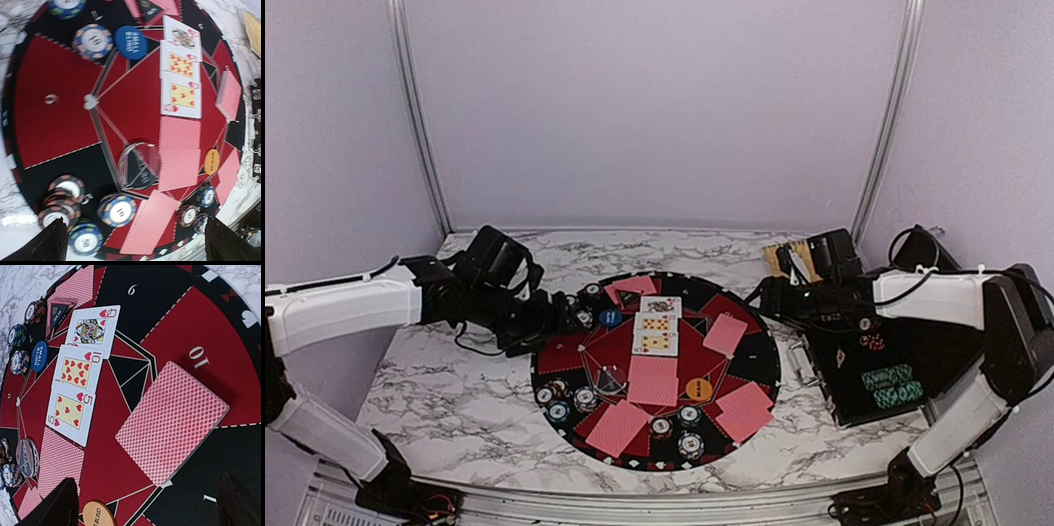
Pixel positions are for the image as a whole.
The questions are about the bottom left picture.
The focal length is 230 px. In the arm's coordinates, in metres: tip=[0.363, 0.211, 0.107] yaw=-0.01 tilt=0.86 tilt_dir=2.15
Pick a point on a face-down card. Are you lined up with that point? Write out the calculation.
Face-down card: pixel (172, 422)
Where the gripper would land if lowered vertically: (211, 460)
Offset right in the picture ≈ -0.028 m
Offset up in the picture ≈ 0.033 m
Picture right, in the arm's axes = (cos(yaw), sin(yaw)) = (cos(-0.01), sin(-0.01)) = (1.000, -0.010)
Picture up, in the arm's axes = (-sin(yaw), cos(yaw)) = (0.010, 1.000)
Move = offset right × picture right + offset up × picture up = -0.028 × (1.000, -0.010) + 0.033 × (0.010, 1.000) = (-0.028, 0.033) m
New position = tip + move = (0.363, 0.211) + (-0.028, 0.033) = (0.335, 0.244) m
Distance to move = √((-0.028)² + 0.033²) = 0.043 m
Lined up (within 0.02 m)? 0.043 ≥ 0.02, so no
